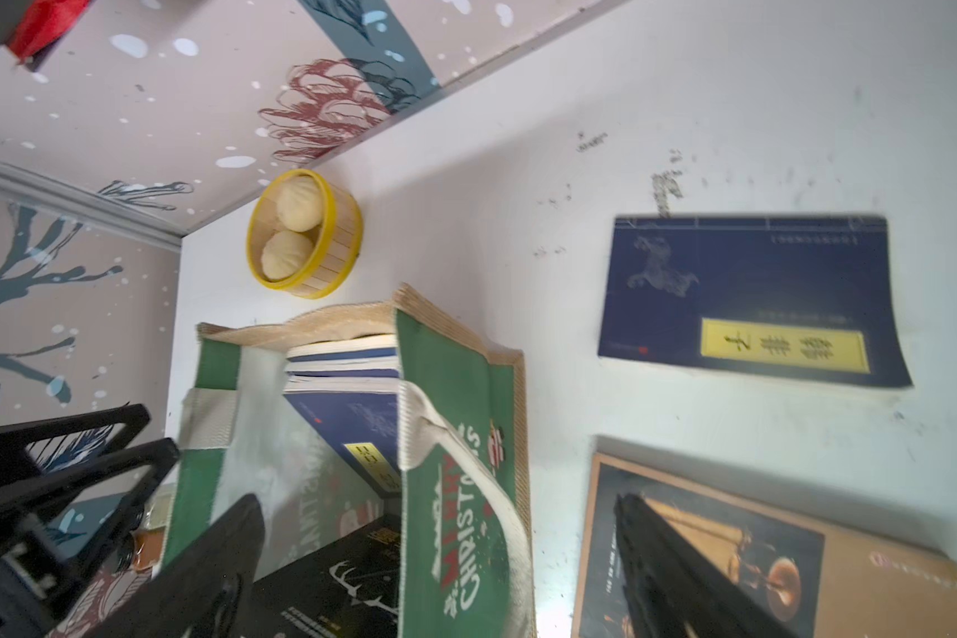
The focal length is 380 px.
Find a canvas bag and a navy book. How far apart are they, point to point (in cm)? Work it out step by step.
Canvas bag: pixel (474, 506), depth ≈ 28.0 cm
Navy book: pixel (752, 295), depth ≈ 30.0 cm
Offset across the image ≈ 26.9 cm
Depth offset = 30.0 - 28.0 = 2.0 cm
Distance = √(offset across the image² + depth offset²) = √(26.9² + 2.0²) = 27.0 cm
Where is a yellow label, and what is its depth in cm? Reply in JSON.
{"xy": [749, 341], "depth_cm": 28.9}
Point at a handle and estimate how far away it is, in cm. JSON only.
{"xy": [426, 430], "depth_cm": 19.6}
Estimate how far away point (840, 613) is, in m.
0.240
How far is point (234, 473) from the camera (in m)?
0.280
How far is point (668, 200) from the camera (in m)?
0.356
